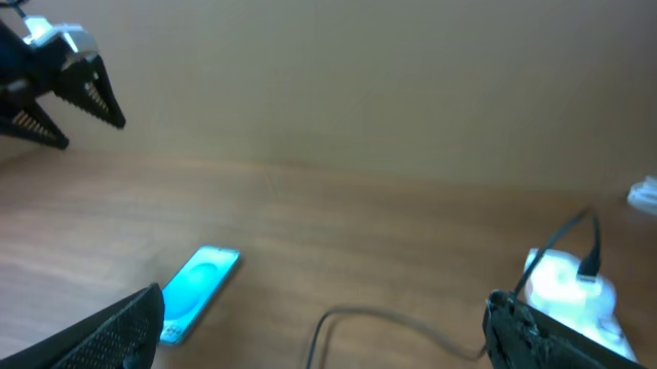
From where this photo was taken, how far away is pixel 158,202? 62.0 cm
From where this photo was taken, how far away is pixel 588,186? 56.9 cm
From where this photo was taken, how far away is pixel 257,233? 52.0 cm
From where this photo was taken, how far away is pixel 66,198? 65.3 cm
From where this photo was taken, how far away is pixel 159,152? 81.6 cm
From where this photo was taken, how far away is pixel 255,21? 59.5 cm
